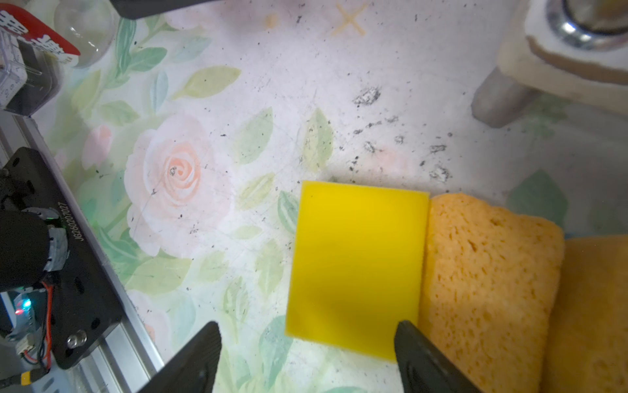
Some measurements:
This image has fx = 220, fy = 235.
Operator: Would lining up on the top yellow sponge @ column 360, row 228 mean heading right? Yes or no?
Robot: Yes.
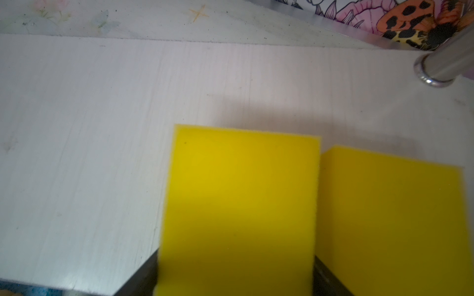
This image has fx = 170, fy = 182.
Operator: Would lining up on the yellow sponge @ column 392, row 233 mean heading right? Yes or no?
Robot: Yes.
